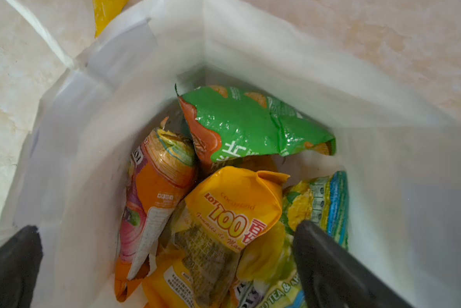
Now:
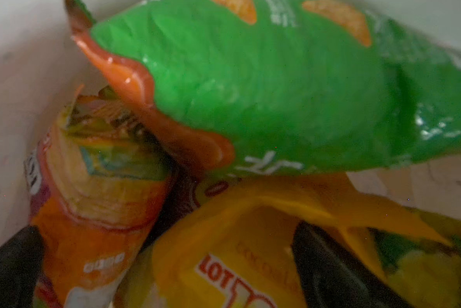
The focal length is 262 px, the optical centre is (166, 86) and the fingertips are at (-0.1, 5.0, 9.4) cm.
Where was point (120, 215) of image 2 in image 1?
[173, 175]
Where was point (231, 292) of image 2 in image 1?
[216, 206]
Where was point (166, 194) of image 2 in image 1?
[191, 176]
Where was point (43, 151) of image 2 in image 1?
[144, 146]
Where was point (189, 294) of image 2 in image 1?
[200, 205]
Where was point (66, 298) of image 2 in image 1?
[148, 211]
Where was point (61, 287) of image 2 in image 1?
[146, 206]
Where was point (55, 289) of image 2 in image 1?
[143, 207]
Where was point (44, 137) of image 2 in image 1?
[144, 141]
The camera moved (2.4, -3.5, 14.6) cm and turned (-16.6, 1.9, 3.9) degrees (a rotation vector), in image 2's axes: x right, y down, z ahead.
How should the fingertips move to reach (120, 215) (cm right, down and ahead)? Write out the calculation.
In image 1: (173, 175)
Lens distortion: small
With the camera's turn undone = (173, 175) rotated by (16.6, -1.9, -3.9) degrees = (167, 96)
Parallax in y = 96 - 215 = -119 px
Pixels from centre = 96 - 86 = 10 px
Depth = (focal length * move down - pixels from centre * move ahead) / parallax = (262 * (-3.5) - 10 * 14.6) / (-119) = (-917 - 146) / (-119) = -1063 / (-119) = 8.9 cm
Right of the camera: about -1.5 cm
Down from the camera: about 4.1 cm
From the fingertips = (right, down, depth) - fingertips = (-1.5, 4.1, 8.9) - (-0.1, 5.0, 9.4) = (-1.4, -0.9, -0.5) cm
If I closed now, would that point be between the fingertips? maybe
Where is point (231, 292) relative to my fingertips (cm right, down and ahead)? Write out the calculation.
In image 1: (216, 206)
Lens distortion: small
With the camera's turn undone = (216, 206) rotated by (16.6, -1.9, -3.9) degrees = (208, 120)
Parallax in y = 120 - 292 = -172 px
Pixels from centre = 120 - 86 = 34 px
Depth = (focal length * move down - pixels from centre * move ahead) / parallax = (262 * (-3.5) - 34 * 14.6) / (-172) = (-917 - 496.4) / (-172) = -1413.4 / (-172) = 8.2 cm
Right of the camera: about 2.1 cm
Down from the camera: about 6.1 cm
From the fingertips = (right, down, depth) - fingertips = (2.1, 6.1, 8.2) - (-0.1, 5.0, 9.4) = (2.2, 1.1, -1.2) cm
If I closed now, would that point be between the fingertips? maybe
